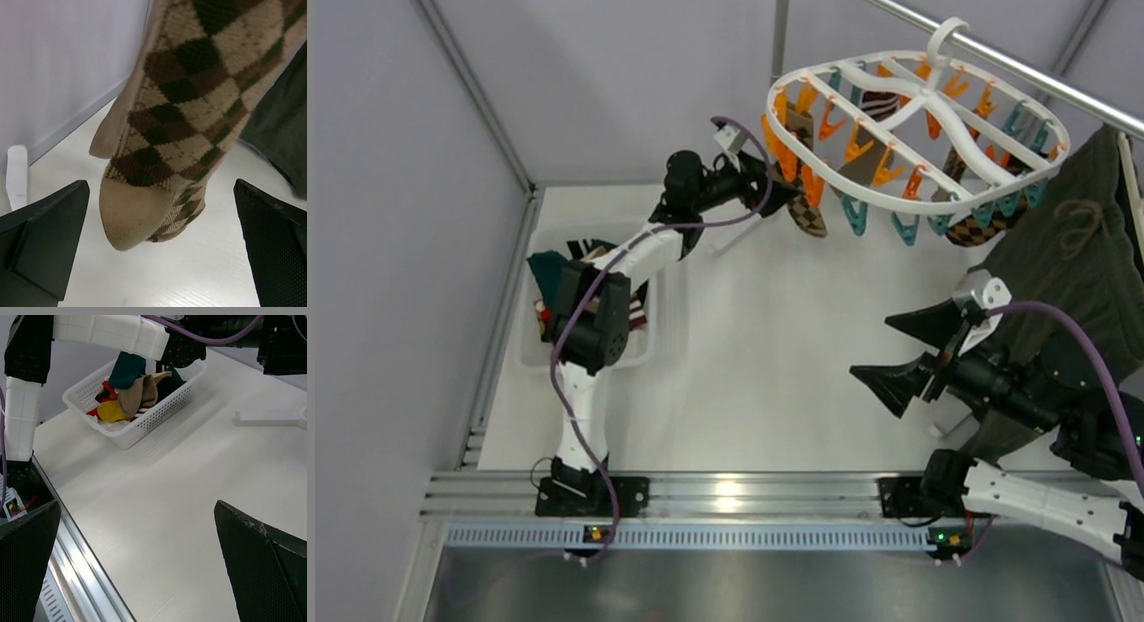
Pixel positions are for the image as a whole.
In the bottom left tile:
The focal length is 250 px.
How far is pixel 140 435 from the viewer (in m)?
0.67

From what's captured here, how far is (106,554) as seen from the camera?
512 mm

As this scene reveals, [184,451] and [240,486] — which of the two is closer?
[240,486]

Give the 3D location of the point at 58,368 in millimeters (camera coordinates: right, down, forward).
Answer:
(-307, -323, 794)

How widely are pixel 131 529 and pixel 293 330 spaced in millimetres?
442

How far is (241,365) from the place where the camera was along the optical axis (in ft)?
2.71

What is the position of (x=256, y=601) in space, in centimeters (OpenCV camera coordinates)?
(4.0, 5.1, 9.7)

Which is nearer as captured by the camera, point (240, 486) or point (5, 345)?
point (240, 486)

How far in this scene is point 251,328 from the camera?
0.40m

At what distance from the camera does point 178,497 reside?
0.57 meters

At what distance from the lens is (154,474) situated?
2.017 ft

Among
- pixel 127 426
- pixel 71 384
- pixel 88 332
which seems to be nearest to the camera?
pixel 88 332

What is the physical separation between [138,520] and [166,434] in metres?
0.26

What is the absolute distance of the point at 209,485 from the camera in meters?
0.58

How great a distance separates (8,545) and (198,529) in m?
0.46

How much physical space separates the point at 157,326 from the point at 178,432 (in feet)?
1.06

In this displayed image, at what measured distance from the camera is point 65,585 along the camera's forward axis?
0.48 metres
